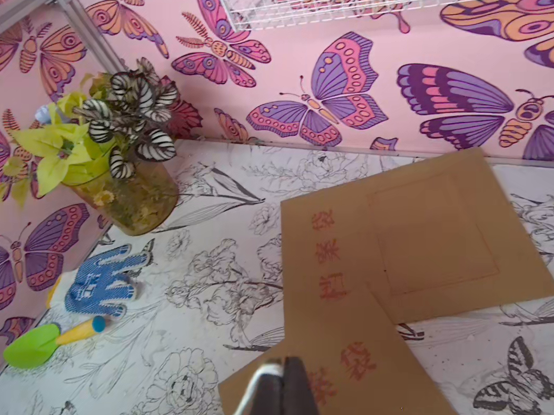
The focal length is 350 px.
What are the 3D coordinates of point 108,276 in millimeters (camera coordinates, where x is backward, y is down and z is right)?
(-694, 119, -321)

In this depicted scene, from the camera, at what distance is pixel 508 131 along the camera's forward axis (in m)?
0.53

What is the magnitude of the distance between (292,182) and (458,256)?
1.015 ft

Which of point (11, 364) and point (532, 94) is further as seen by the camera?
point (11, 364)

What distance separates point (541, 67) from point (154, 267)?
2.198ft

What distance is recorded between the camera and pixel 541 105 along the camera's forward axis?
476mm

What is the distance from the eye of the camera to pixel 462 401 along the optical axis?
1.314ft

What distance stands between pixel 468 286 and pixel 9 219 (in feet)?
2.63

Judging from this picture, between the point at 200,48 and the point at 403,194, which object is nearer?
the point at 403,194

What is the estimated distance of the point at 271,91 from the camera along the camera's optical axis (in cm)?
67.3

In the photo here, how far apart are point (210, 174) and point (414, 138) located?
1.381ft

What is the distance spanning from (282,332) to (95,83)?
20.12 inches

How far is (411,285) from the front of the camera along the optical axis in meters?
0.48

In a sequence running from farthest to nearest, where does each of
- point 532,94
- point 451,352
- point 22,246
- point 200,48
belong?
point 22,246 → point 200,48 → point 532,94 → point 451,352

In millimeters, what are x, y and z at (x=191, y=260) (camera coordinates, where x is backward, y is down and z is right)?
(-653, 86, -154)

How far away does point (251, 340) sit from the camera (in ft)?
1.72

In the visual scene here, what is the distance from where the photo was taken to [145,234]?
73.7cm

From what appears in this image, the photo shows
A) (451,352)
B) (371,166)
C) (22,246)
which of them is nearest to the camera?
(451,352)

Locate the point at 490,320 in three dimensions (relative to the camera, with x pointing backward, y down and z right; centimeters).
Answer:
(-43.2, 12.3, 25.5)

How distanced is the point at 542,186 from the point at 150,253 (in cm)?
66.2

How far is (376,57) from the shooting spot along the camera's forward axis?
0.53 m

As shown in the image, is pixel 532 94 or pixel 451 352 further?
pixel 532 94

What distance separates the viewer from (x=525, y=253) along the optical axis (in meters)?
0.46
